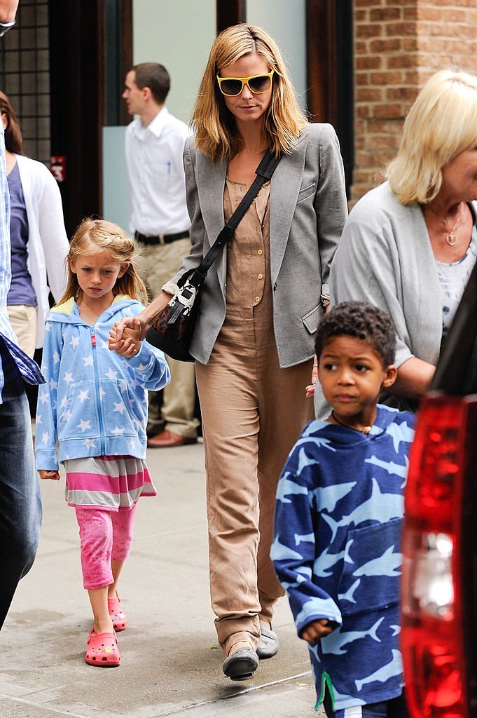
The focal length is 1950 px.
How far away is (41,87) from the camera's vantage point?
14835 mm

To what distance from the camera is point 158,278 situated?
41.2 ft

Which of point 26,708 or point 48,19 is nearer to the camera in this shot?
point 26,708

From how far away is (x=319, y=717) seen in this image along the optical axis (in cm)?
594

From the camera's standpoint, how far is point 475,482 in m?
3.08

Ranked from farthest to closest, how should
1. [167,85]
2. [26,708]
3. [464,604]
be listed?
[167,85] > [26,708] > [464,604]

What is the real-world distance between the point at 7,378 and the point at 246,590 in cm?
139

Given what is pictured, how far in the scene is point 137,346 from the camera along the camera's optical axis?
6.64 m

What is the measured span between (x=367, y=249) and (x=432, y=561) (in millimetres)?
2146

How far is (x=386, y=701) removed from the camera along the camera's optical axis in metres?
4.56

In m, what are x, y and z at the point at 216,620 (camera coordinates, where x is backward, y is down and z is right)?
(-6.48, 0.87, -0.07)

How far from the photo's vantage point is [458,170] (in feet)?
16.8

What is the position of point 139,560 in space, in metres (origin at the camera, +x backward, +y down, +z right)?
(-8.68, 0.90, -0.44)

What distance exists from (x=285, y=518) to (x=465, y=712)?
1443 millimetres

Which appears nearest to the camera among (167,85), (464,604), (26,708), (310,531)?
(464,604)

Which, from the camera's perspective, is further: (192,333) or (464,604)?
(192,333)

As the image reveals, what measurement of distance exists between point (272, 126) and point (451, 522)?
12.0 ft

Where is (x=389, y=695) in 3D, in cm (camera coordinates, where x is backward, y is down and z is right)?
(-454, 78, 35)

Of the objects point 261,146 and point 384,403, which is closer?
point 384,403

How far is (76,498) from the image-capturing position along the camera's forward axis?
6.79 m

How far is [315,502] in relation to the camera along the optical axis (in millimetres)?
4570

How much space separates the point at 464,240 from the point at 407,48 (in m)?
7.48

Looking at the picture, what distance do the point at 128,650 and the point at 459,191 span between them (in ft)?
8.08
